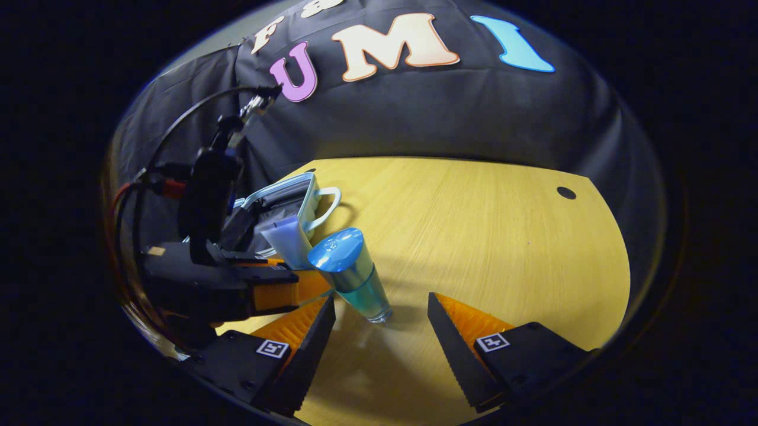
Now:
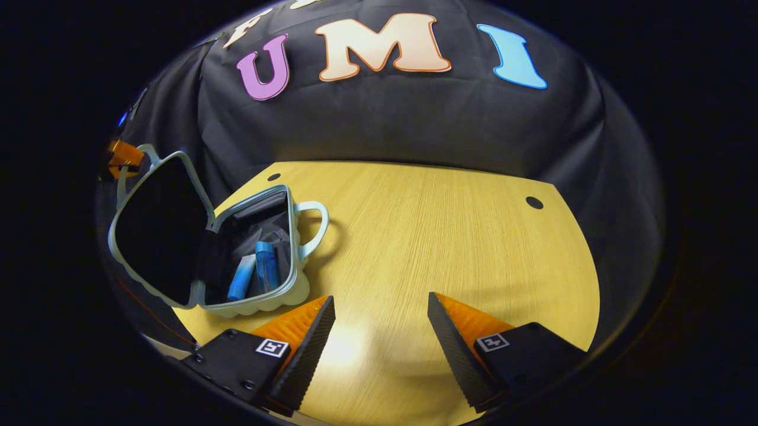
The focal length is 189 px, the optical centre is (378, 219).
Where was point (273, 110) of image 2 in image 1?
[307, 110]
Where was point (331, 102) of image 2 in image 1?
[356, 100]
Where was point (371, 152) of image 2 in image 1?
[397, 147]
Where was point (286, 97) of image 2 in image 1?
[317, 98]
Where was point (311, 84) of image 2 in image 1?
[337, 86]
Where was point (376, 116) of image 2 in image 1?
[399, 112]
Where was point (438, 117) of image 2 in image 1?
[456, 108]
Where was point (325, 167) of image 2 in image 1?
[357, 163]
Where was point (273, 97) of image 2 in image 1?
[306, 99]
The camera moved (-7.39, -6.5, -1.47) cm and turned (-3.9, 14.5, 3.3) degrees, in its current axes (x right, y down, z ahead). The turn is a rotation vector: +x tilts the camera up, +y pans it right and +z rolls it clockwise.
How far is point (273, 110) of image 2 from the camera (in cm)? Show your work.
Match in image 1: (307, 110)
Lens distortion: too large to triangulate
Estimated depth ~ 49.6 cm
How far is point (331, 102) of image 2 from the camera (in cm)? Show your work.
Match in image 1: (356, 100)
Lens distortion: too large to triangulate
Estimated depth ~ 45.6 cm
